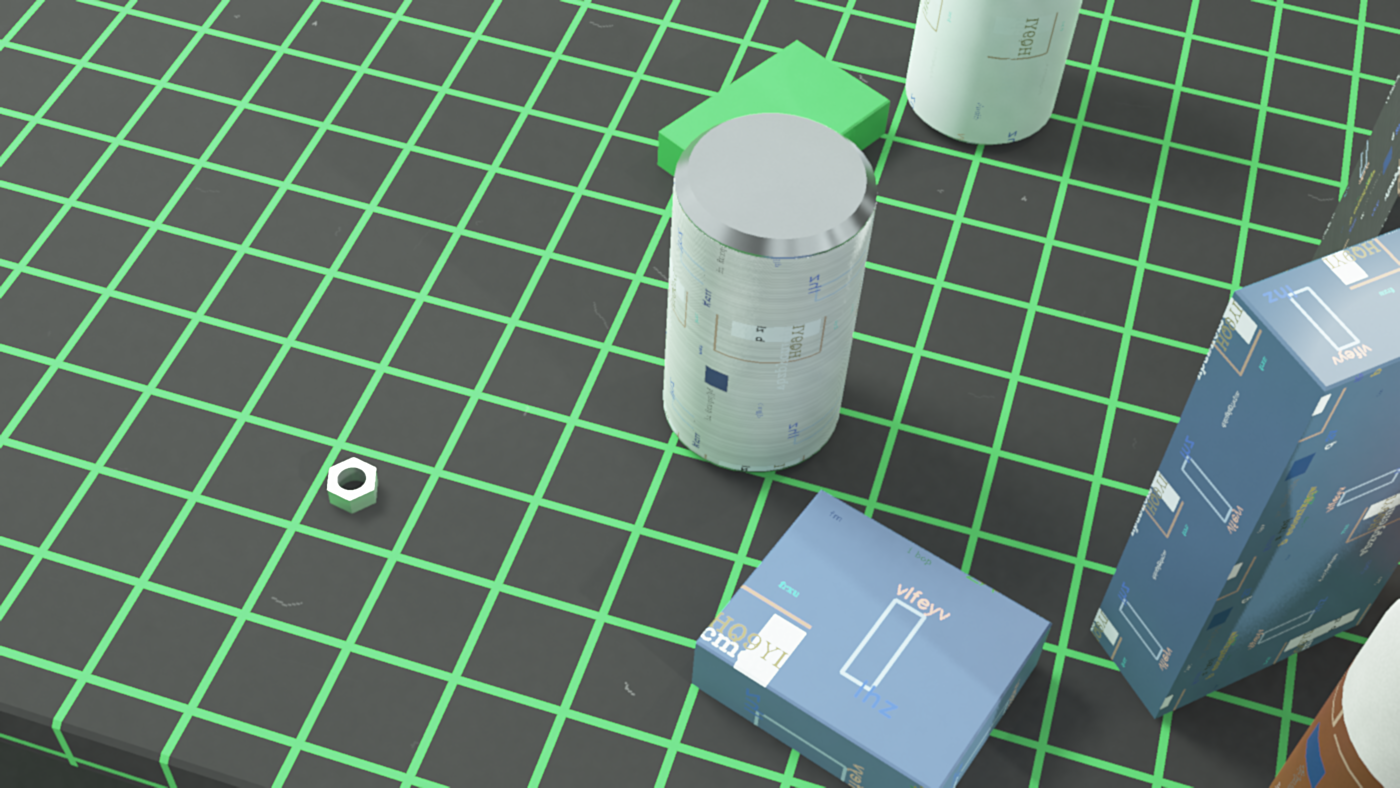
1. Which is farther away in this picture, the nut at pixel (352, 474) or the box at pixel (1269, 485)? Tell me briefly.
the nut
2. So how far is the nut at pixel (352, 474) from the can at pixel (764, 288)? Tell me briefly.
17.2 centimeters or so.
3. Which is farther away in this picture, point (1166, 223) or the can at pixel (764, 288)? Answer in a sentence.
That would be point (1166, 223).
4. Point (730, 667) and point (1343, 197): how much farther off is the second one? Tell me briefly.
Roughly 10.2 centimeters farther from the camera.
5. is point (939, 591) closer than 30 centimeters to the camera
No
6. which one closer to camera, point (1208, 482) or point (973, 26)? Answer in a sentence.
Point (1208, 482) is nearer the lens.
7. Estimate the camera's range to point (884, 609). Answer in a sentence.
Point (884, 609) sits about 57.3 centimeters away.
